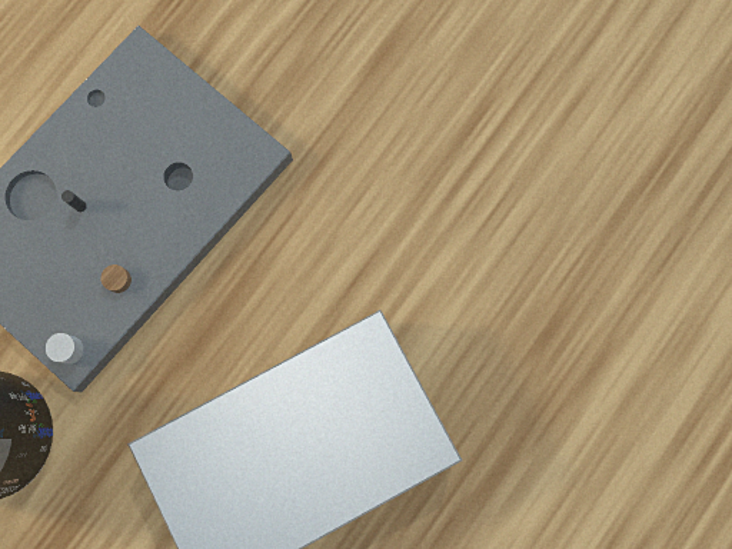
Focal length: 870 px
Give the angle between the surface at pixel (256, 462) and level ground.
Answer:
0 degrees
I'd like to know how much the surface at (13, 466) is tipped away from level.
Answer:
90 degrees
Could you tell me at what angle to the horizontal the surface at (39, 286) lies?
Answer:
0 degrees
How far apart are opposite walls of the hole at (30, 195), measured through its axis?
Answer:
2.2 cm
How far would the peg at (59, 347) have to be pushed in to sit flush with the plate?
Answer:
1.2 cm
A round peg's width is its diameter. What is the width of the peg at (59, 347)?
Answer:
1.2 cm
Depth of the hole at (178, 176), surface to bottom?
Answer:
0.8 cm
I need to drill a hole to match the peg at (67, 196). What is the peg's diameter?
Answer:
0.5 cm
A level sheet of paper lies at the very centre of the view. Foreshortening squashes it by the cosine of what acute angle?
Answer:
10 degrees
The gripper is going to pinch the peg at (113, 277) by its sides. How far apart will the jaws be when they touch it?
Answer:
1.1 cm
